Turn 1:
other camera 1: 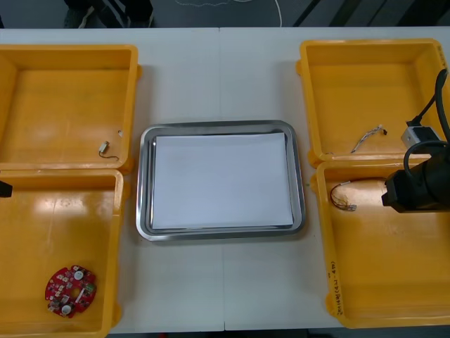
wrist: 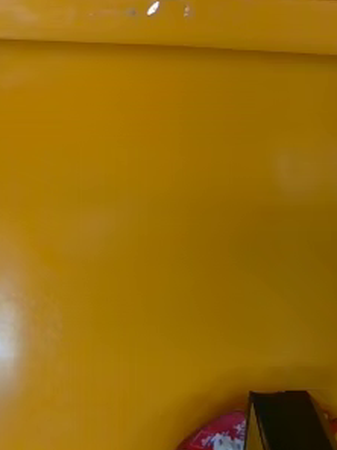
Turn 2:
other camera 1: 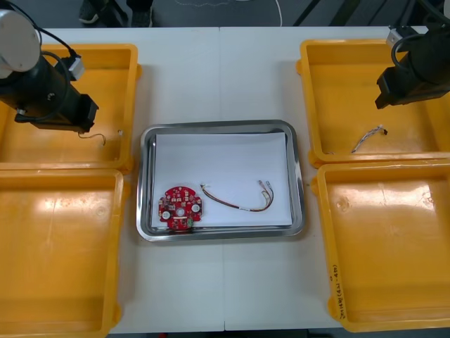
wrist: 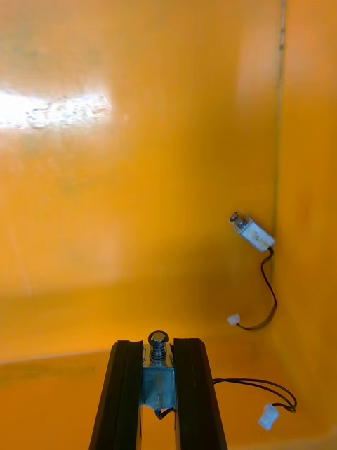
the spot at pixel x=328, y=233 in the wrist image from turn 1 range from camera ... 26.9 cm
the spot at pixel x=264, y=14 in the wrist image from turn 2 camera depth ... 12.5 cm
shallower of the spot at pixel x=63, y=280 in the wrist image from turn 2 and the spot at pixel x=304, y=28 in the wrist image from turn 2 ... The spot at pixel x=304, y=28 in the wrist image from turn 2
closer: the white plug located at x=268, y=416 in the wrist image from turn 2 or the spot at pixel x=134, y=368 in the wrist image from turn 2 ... The spot at pixel x=134, y=368 in the wrist image from turn 2
